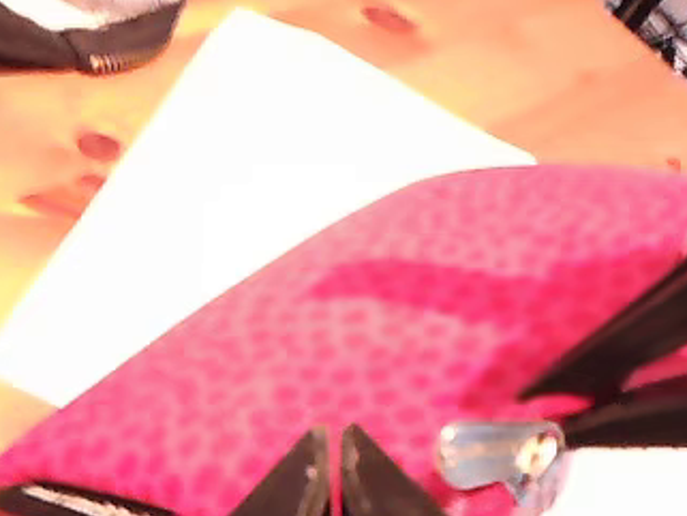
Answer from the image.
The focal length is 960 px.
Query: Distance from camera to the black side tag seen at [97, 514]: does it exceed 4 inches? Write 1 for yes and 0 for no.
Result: 1
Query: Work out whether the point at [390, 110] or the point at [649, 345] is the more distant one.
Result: the point at [390, 110]
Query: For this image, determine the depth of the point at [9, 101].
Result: ~12.8 inches
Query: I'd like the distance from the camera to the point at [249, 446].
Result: ~7.9 inches
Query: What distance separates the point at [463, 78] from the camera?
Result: ~17.6 inches
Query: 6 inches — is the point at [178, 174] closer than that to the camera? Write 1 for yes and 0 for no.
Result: 0
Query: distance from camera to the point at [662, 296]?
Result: ~6.6 inches
